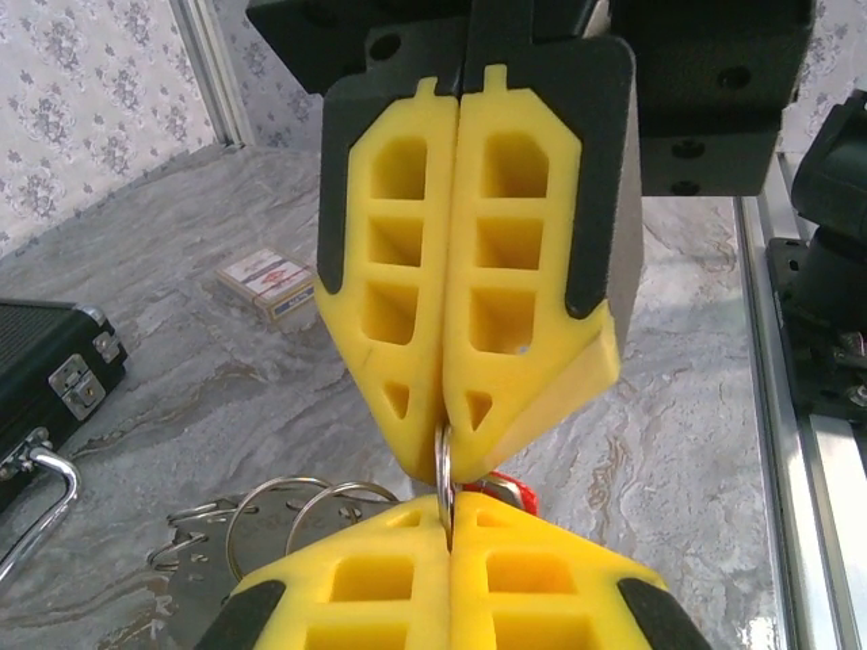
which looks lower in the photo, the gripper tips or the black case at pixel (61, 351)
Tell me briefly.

The gripper tips are lower in the photo.

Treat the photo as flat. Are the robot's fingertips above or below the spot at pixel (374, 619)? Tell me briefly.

In the photo, the robot's fingertips are above the spot at pixel (374, 619).

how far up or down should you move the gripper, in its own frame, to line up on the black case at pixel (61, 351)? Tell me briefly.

The gripper should go 3.5in down.

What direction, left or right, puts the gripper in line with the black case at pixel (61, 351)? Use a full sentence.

Measured against the claw, the black case at pixel (61, 351) lies left.

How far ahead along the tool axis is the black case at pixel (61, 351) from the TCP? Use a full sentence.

Counting only the direction the gripper points, the black case at pixel (61, 351) is ahead of the jaw tips by 9.0in.

